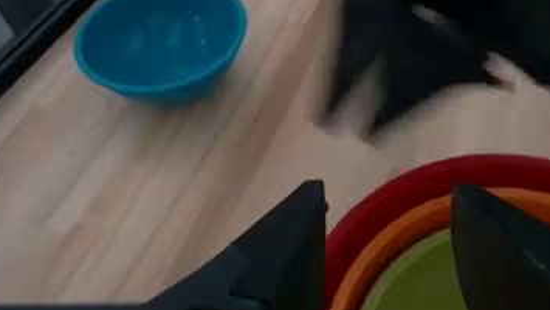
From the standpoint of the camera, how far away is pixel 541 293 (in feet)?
0.214

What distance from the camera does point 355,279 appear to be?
277 millimetres

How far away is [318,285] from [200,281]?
30 millimetres

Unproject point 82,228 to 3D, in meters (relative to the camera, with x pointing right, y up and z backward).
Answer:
(-0.152, -0.058, -0.437)

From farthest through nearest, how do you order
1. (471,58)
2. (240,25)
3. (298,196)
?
(240,25) > (471,58) > (298,196)

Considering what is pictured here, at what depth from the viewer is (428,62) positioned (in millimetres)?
235

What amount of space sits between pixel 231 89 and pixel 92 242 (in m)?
0.184

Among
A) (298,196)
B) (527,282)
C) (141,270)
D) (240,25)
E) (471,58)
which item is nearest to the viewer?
(527,282)

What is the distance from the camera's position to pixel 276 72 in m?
0.511

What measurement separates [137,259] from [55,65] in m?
0.250

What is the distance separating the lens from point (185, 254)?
41.2 cm

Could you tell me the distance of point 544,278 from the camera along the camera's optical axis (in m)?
0.064

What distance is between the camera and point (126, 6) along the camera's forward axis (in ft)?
1.665

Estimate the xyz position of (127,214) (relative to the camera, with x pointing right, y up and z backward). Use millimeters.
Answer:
(-118, -48, -439)

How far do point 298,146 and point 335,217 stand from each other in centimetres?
7.9

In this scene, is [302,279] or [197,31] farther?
[197,31]

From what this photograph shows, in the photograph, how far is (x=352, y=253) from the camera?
0.290 meters

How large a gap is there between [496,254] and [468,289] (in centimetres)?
1.7

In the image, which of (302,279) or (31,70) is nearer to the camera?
(302,279)

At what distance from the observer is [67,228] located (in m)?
0.439

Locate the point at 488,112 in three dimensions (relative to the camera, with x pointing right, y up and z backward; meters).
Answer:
(0.202, 0.040, -0.449)

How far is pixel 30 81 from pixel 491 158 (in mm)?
456
